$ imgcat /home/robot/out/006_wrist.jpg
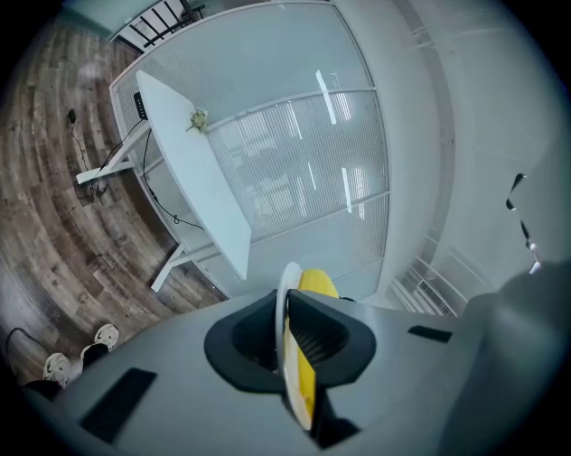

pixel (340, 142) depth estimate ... 106.9 cm.
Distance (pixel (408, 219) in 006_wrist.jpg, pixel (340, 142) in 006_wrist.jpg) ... 161.3 cm.
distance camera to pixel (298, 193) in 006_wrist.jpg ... 123.2 cm.
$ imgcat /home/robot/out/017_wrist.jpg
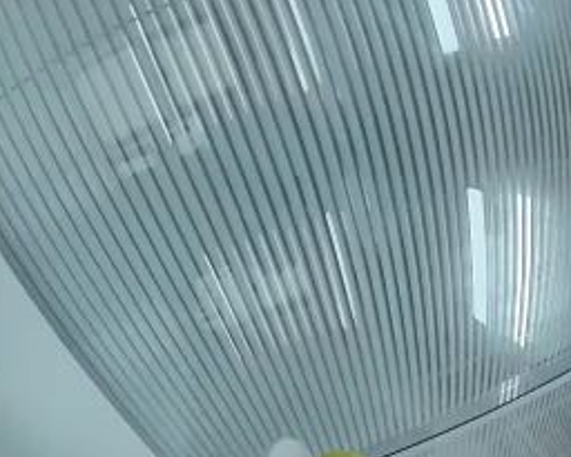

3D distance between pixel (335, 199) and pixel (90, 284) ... 41.3 cm.
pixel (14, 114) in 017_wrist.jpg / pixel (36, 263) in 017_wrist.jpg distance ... 22.9 cm.
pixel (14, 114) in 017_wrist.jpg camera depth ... 42.9 cm.
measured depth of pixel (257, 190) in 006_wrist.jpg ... 116.4 cm.
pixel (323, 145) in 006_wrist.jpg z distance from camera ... 106.3 cm.
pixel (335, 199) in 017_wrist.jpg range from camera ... 54.5 cm.
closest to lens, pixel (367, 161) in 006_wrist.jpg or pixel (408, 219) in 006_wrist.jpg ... Pixel (367, 161) in 006_wrist.jpg.
